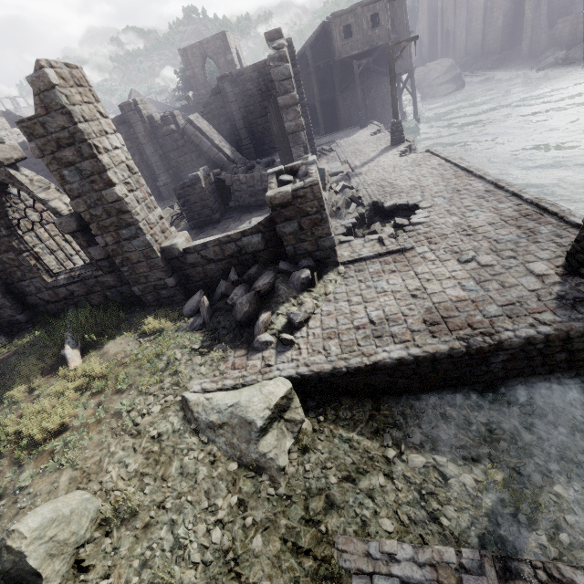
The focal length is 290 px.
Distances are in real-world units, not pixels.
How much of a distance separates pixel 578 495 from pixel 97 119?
11331 mm

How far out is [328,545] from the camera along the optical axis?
3.71 m

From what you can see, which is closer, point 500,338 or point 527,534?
point 527,534

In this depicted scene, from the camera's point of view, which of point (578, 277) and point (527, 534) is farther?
point (578, 277)

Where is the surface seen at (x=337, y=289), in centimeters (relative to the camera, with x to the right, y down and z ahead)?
(113, -6, 731)

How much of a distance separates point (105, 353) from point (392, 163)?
1448 cm

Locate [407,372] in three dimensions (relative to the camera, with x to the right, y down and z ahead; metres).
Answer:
(2.06, 1.44, 5.20)

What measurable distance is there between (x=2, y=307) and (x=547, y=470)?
1391cm

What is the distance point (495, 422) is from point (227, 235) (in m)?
7.09

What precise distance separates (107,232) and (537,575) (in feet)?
32.3

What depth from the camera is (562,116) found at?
783 inches

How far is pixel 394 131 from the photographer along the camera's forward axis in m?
17.1

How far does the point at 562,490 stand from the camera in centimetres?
411

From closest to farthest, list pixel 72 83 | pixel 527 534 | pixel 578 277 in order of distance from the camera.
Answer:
pixel 527 534, pixel 578 277, pixel 72 83

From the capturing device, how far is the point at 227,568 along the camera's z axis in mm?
3488

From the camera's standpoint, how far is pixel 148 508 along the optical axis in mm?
4078

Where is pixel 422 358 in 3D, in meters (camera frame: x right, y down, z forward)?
(2.23, 1.13, 4.98)

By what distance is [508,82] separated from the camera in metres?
32.7

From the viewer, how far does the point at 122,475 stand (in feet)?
14.8

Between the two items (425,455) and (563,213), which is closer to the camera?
(425,455)

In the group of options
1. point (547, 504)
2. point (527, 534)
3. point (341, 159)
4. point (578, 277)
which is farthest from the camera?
point (341, 159)

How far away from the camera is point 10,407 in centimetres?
629

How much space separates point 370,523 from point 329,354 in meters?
2.59
